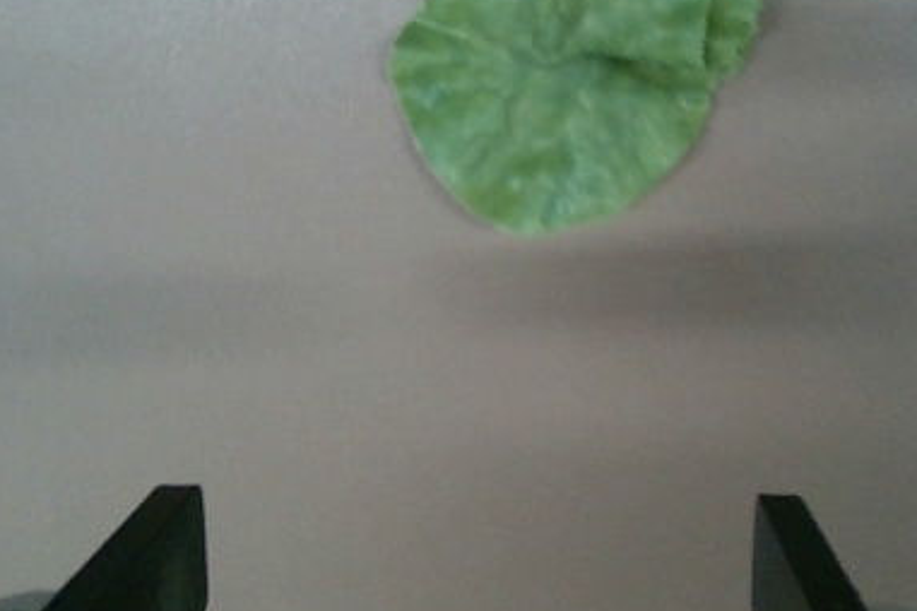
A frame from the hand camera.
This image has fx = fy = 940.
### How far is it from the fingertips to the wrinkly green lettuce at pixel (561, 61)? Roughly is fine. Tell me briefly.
It's 19 centimeters.

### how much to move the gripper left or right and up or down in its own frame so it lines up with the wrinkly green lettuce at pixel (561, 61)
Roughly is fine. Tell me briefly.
The gripper should go 2 centimeters right and 9 centimeters up.

